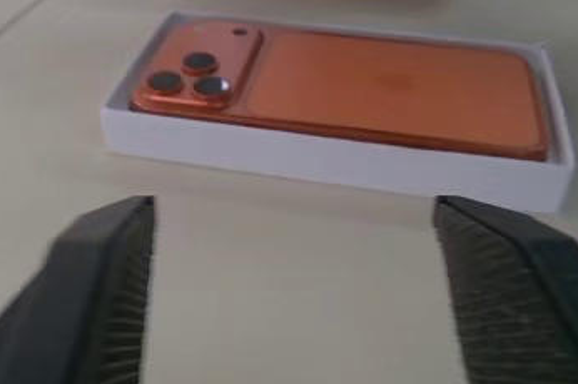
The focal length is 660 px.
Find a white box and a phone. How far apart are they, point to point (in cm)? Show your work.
White box: at (525, 186), depth: about 23.3 cm
Phone: at (443, 97), depth: about 25.8 cm
Gap across the image: about 4.0 cm
Depth gap = 25.8 - 23.3 = 2.5 cm
Distance = sqrt(gap across the image^2 + depth gap^2) = sqrt(4.0^2 + 2.5^2) = 4.7 cm
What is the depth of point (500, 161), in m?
0.229
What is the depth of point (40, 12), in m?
0.366
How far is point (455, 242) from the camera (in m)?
0.096
